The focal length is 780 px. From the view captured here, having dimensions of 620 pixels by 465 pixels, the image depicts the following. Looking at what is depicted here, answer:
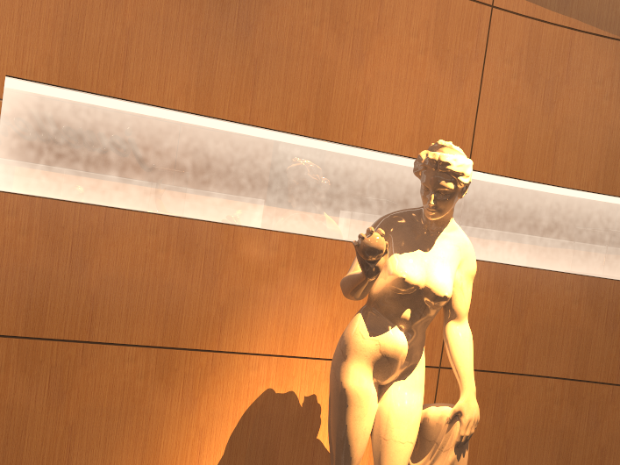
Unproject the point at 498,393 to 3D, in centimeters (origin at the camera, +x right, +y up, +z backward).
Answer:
(90, -77, -364)

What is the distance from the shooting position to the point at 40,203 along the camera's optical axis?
2.88m

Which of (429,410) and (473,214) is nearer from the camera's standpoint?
(429,410)

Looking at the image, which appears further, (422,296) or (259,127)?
(259,127)

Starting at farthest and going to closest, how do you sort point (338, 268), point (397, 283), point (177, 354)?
point (338, 268)
point (177, 354)
point (397, 283)

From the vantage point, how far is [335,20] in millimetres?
3268

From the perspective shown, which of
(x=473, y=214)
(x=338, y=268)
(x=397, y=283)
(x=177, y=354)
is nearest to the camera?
(x=397, y=283)

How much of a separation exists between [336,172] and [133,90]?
880mm

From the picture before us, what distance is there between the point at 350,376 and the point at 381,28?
152 centimetres

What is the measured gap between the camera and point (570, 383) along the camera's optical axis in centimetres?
372

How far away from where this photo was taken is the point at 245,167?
316 cm

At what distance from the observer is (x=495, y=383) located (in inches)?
143

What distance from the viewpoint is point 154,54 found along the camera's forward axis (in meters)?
3.00

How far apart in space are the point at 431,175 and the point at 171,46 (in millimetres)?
1134

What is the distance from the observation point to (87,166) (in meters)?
2.94

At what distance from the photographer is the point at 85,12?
2.91m

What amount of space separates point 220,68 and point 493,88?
1279 mm

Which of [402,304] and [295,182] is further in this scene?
[295,182]

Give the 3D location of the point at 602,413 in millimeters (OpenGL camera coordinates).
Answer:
(1449, -895, -3744)

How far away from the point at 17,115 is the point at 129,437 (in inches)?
49.9

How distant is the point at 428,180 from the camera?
2.66 meters

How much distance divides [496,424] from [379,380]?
115 cm

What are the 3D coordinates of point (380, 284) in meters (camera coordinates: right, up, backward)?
(0.25, -0.19, -2.74)
